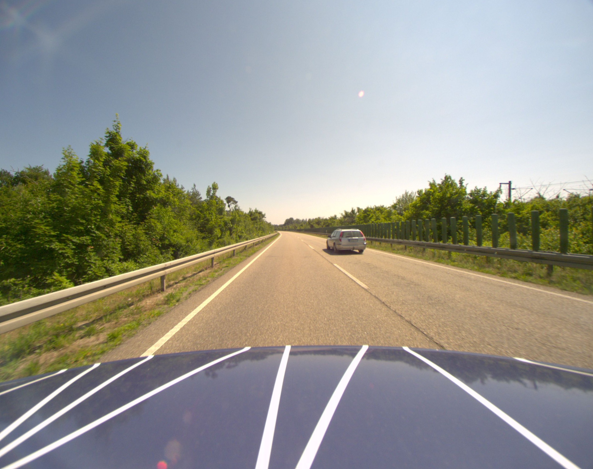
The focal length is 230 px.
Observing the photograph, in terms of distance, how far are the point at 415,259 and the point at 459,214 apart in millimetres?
9440

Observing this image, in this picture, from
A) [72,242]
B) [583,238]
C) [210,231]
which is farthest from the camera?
[210,231]

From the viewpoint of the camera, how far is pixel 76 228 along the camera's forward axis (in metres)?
7.13

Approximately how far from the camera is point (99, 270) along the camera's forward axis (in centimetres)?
735

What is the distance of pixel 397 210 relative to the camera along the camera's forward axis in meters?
39.4

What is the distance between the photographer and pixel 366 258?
12.4 m

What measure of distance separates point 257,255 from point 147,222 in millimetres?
6489

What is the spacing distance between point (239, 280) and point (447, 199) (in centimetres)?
1782

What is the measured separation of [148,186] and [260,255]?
767 centimetres

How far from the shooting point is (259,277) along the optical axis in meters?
8.08

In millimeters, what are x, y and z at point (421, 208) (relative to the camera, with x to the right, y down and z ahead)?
(11355, -2339, 21308)

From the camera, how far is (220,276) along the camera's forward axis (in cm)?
858

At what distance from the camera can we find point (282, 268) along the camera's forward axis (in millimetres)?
9897

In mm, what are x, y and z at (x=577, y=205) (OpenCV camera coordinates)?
(20139, -2096, 17155)

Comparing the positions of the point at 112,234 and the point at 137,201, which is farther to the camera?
the point at 137,201

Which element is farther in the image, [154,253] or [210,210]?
[210,210]

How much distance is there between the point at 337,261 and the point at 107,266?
9335mm

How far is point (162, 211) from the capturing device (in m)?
14.7

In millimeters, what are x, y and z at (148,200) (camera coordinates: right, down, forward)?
(-8236, -1859, 12361)

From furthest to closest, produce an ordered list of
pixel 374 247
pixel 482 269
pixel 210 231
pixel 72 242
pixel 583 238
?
pixel 210 231 → pixel 583 238 → pixel 374 247 → pixel 482 269 → pixel 72 242

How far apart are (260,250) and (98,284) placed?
12.1m

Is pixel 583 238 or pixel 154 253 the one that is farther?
pixel 583 238

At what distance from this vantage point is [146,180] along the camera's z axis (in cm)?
1273
